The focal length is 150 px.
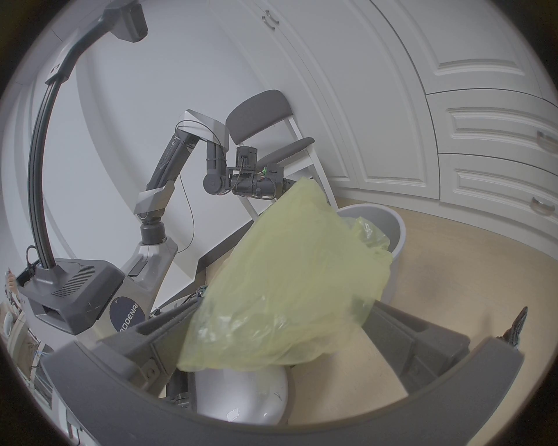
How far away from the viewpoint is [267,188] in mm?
376

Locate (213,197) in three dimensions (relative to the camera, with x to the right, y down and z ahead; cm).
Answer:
(-46.8, -18.5, 101.4)

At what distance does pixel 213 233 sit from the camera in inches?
42.44

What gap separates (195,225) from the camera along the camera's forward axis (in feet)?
3.34

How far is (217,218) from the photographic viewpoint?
41.78 inches

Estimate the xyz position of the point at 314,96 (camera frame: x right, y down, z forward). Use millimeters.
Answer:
(166, -591, 558)

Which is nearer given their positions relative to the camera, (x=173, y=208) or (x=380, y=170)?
(x=380, y=170)

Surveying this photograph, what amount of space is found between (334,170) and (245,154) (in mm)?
620

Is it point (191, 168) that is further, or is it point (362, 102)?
point (191, 168)

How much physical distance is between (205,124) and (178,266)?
79.2 centimetres

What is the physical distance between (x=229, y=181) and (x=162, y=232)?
293 millimetres

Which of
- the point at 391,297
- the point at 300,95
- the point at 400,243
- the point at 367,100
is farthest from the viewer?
the point at 300,95

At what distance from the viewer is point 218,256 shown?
1.13 metres

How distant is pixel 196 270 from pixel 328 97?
1238 millimetres

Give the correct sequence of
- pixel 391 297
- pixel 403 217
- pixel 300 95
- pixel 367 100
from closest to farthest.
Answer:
1. pixel 391 297
2. pixel 367 100
3. pixel 403 217
4. pixel 300 95

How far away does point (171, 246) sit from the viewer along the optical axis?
1.453ft

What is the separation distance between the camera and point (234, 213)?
1.10 m

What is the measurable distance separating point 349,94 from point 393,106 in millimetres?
178

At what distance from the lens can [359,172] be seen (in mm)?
665

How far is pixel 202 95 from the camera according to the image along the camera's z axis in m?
0.78

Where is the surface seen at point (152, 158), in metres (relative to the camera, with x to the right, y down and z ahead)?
(-0.866, -0.449, 0.791)

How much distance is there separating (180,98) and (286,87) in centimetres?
74.9

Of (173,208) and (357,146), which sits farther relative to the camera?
(173,208)
